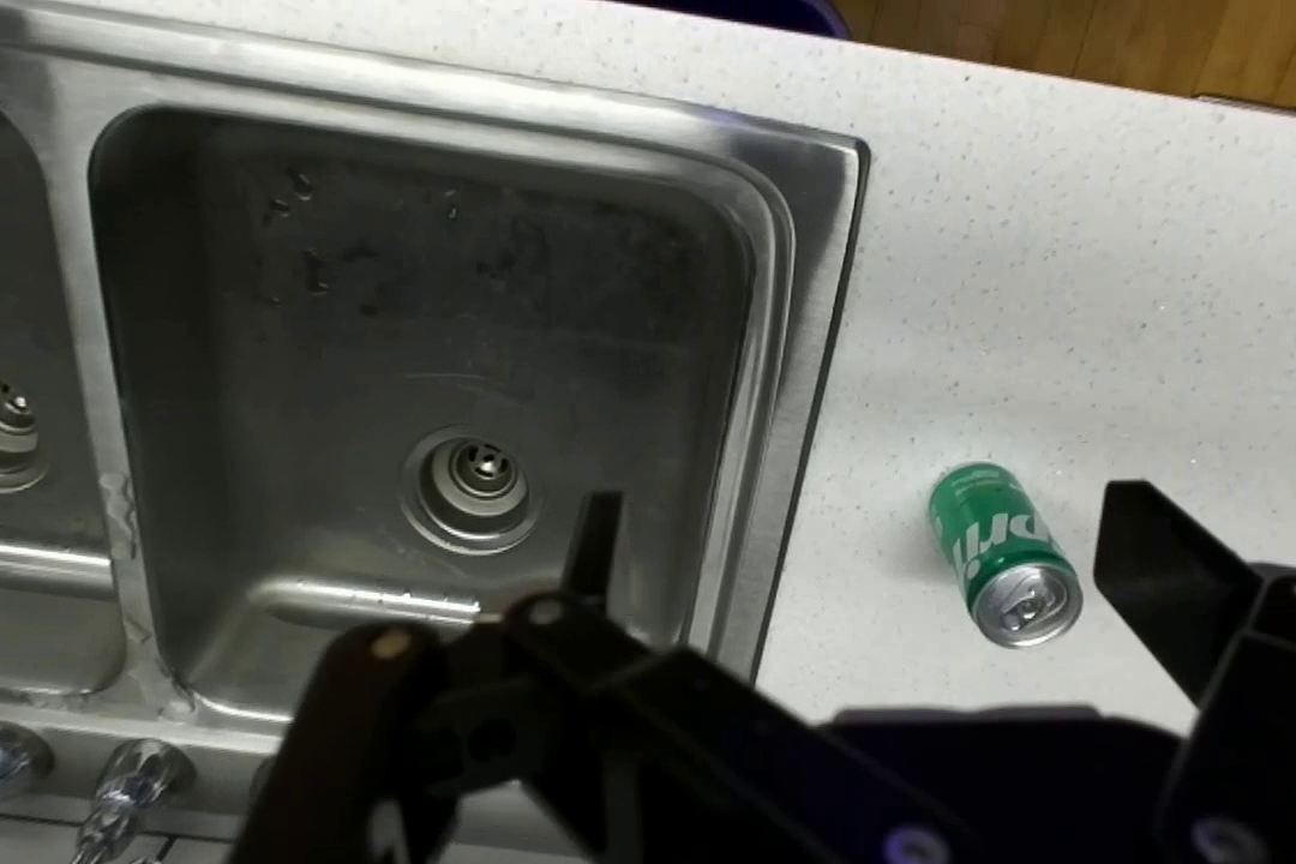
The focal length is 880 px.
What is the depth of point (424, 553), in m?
0.72
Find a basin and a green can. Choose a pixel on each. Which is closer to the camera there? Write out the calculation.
Basin: at (379, 298), depth ≈ 61.8 cm
Green can: at (1019, 583), depth ≈ 44.0 cm
Comparison: 44.0 < 61.8
Closer to the camera: green can
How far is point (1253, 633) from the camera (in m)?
0.10
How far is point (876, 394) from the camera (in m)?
0.51
